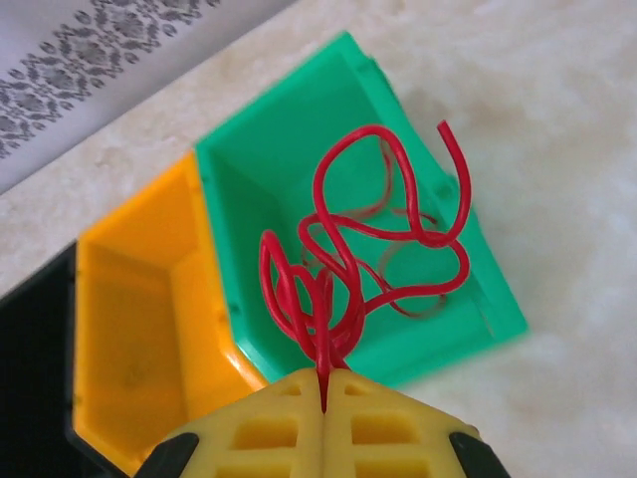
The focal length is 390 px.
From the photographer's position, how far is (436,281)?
0.733ft

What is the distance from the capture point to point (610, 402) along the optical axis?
173 millimetres

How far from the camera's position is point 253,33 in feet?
1.332

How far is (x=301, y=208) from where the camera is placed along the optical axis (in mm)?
291

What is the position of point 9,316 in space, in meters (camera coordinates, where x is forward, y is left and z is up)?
(0.327, 0.261, -0.062)

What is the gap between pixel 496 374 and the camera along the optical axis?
0.199 meters

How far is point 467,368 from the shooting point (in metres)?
0.207

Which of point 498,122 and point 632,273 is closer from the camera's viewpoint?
point 632,273

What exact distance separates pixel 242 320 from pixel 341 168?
0.139 metres

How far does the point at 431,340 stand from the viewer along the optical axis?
7.16 inches

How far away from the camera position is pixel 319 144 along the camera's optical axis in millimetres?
271

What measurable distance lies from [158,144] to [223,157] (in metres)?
0.207

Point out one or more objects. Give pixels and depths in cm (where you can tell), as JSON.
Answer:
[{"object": "single red wire", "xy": [343, 234]}, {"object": "orange bin", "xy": [129, 289], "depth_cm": 29.7}, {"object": "open green bin", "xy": [284, 149], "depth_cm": 26.7}]

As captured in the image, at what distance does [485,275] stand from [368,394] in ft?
0.346

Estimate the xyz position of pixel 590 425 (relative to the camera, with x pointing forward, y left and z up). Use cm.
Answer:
(17.4, -12.2, -8.2)

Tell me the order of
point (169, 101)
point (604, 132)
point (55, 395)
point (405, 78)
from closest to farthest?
point (604, 132), point (405, 78), point (55, 395), point (169, 101)

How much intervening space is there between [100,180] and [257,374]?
1.253 feet

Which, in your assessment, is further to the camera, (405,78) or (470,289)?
(405,78)
